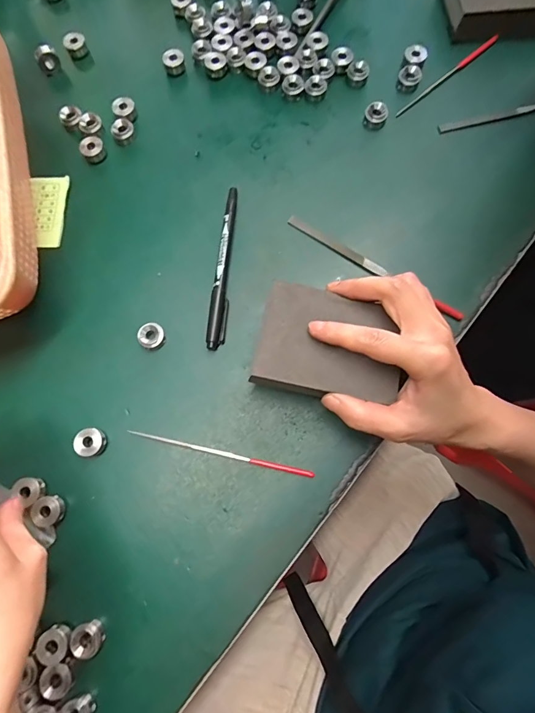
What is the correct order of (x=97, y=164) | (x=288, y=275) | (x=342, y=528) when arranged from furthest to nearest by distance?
(x=342, y=528)
(x=97, y=164)
(x=288, y=275)

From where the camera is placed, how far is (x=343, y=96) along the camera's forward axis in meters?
0.352

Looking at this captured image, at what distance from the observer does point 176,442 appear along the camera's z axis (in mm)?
274

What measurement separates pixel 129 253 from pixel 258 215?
113 millimetres

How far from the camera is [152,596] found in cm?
25.0

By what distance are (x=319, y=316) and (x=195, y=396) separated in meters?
0.111

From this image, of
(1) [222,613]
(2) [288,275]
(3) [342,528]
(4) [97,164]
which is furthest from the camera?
(3) [342,528]

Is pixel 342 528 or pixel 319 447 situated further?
pixel 342 528

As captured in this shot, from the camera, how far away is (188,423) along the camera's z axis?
279 millimetres

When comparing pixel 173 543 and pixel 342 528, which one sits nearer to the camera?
pixel 173 543

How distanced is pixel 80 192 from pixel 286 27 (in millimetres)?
246

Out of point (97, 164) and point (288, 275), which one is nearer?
point (288, 275)

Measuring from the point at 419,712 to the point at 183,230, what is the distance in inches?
14.24

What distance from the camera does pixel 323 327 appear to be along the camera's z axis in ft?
0.790

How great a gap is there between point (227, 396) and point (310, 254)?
0.133 metres

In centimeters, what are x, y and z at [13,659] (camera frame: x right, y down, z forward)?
(-11.1, 13.2, 16.0)

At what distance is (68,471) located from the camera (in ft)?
0.877

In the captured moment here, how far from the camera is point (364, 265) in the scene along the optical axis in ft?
1.002

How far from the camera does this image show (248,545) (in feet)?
0.845

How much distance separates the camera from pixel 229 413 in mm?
281

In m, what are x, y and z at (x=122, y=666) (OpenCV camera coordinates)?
(-0.093, 0.199, 0.238)

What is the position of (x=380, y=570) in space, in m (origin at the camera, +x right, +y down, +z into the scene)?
(0.125, 0.238, 0.416)

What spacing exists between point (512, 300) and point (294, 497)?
0.367 metres
